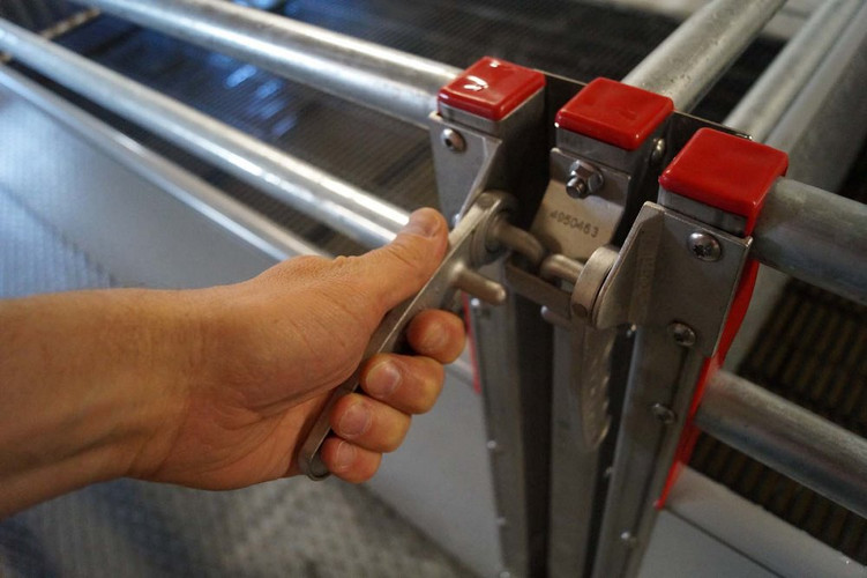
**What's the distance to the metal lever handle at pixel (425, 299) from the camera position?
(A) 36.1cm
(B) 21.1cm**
(A) 36.1cm

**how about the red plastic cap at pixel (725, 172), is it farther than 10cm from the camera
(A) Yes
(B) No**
(A) Yes

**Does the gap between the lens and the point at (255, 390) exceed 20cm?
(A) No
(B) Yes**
(B) Yes

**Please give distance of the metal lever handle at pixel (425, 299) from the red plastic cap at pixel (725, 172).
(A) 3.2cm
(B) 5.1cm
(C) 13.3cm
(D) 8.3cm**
(C) 13.3cm

